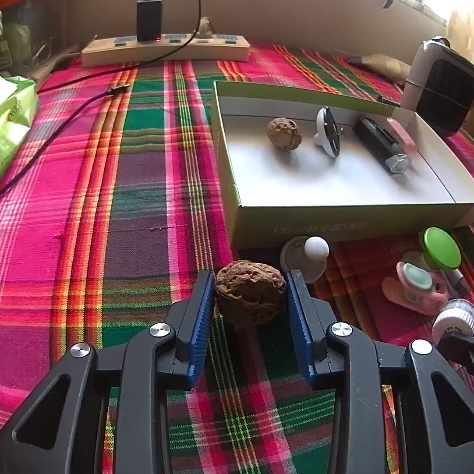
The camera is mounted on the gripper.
Q1. If a detector's box for the brown walnut landed squarely on the power strip, is the box displaced to the right or left of where it belongs?
Options: right | left
A1. left

Q2. Suppose someone exchanges the positions of the brown walnut and the power strip; where would the power strip sit relative to the brown walnut in the photo, left or right?
Options: right | left
A2. right

Q3. Suppose you list the objects from nearest to farthest relative to the camera. Is the brown walnut listed earlier than the power strip?
Options: no | yes
A3. yes

